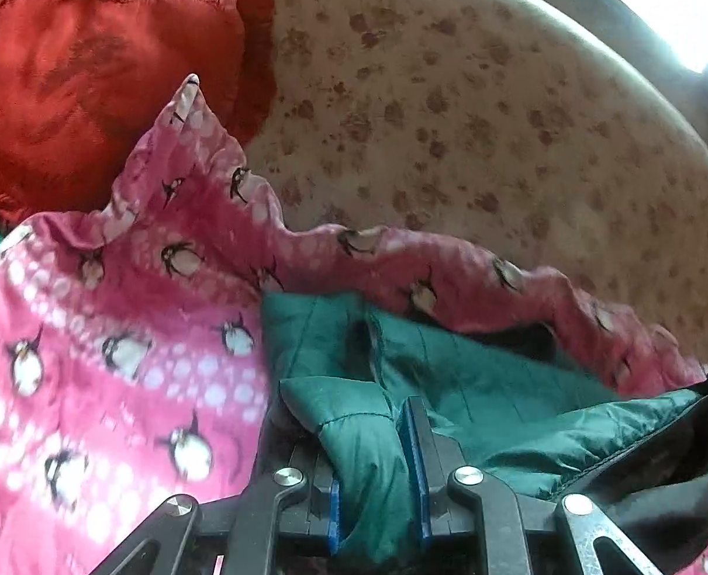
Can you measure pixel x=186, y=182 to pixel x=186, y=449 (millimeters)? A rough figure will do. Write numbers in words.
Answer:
Two hundred sixty-five millimetres.
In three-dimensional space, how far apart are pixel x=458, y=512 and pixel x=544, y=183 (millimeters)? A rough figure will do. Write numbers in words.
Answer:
Four hundred fifty-one millimetres.
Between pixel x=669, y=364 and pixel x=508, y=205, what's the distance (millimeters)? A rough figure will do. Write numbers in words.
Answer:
Four hundred twenty-three millimetres.
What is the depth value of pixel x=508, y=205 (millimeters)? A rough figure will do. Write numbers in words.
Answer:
Four hundred eighteen millimetres.
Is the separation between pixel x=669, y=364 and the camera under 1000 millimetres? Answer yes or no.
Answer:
Yes.
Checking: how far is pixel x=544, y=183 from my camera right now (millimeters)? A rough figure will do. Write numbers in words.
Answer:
Four hundred nine millimetres.
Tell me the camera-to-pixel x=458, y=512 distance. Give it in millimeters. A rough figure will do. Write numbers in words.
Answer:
Sixty-five millimetres.
